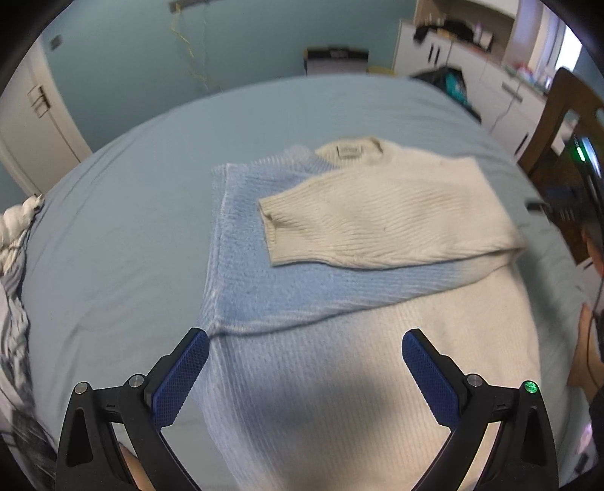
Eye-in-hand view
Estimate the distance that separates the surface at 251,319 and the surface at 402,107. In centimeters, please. ~63.1 cm
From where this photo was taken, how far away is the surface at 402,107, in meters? ~0.491 m
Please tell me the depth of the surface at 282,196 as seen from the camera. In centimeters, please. ~31.8 cm
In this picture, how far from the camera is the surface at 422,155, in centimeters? ~37.8 cm
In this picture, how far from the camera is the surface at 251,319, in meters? ~0.259 m
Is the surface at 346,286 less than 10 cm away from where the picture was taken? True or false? false
